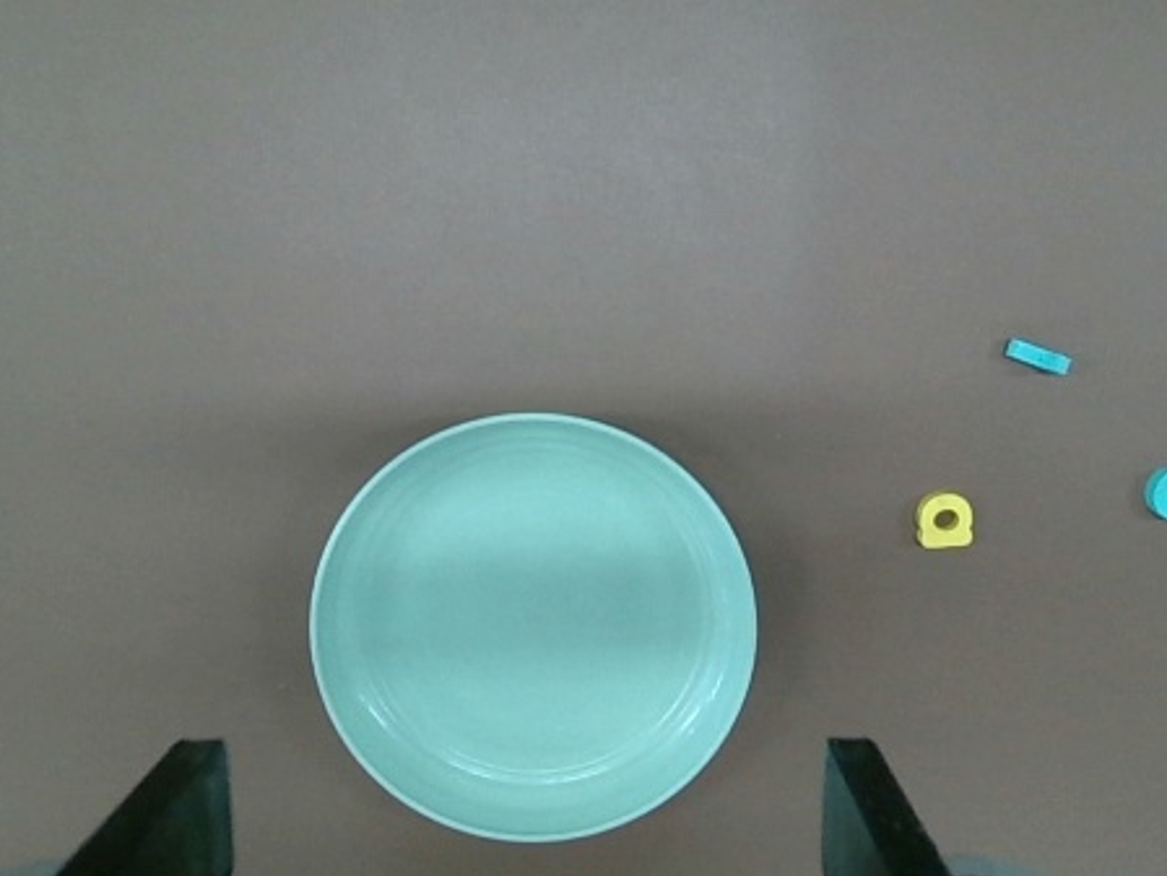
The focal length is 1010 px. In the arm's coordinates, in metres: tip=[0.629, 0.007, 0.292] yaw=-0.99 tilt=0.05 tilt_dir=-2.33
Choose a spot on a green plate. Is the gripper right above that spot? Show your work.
Green plate: pixel (534, 625)
Going straight down, the gripper lands at: (561, 433)
Offset right in the picture ≈ -0.016 m
Offset up in the picture ≈ -0.091 m
Picture right, in the arm's axes = (cos(yaw), sin(yaw)) = (cos(-0.99), sin(-0.99)) = (0.549, -0.836)
Picture up, in the arm's axes = (-sin(yaw), cos(yaw)) = (0.836, 0.549)
Move = offset right * picture right + offset up * picture up = -0.016 * (0.549, -0.836) + (-0.091) * (0.836, 0.549) = (-0.085, -0.037) m
Goal = tip + move = (0.629, 0.007) + (-0.085, -0.037) = (0.544, -0.030) m
Length of the move = sqrt((-0.085)^2 + (-0.037)^2) = 0.093 m
Lined up (within 0.02 m)? 0.093 >= 0.02, so no
